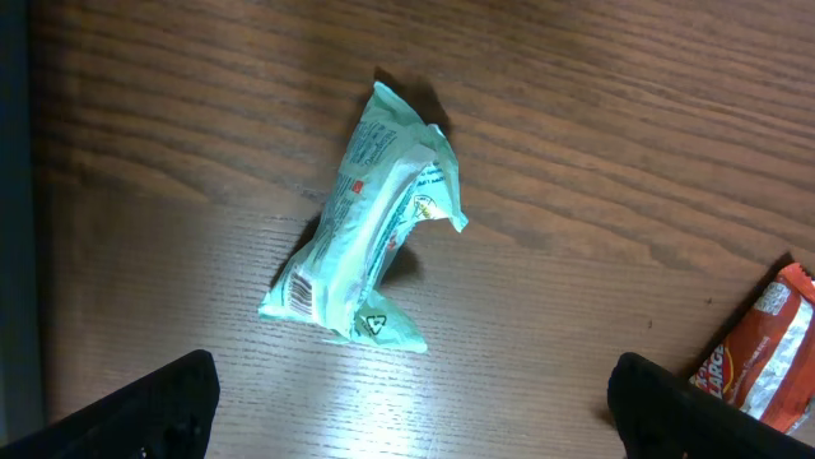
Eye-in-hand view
Is the barcode at column 301, row 297 positioned to the left or right of the gripper in this frame? Answer in JSON. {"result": "left"}
How far off is the green packet at column 395, row 191 from the hand's fingertips, in centimetres? No need to be exact. Answer in JSON. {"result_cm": 9}
Along the approach direction, how far must the gripper still advance to reach the barcode at column 301, row 297, in centimetres? No need to be exact. Answer in JSON. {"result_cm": 8}
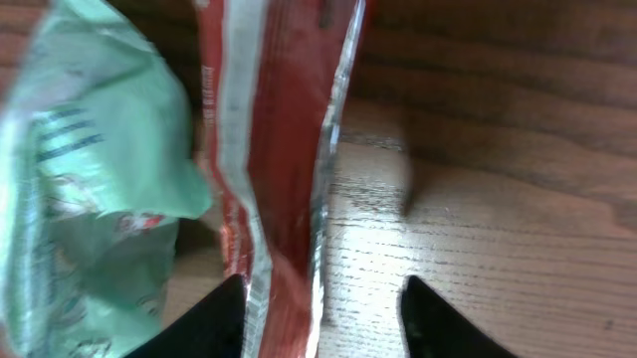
Is the green packet at column 103, row 182 positioned to the left or right of the gripper in this frame? Answer in JSON. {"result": "left"}
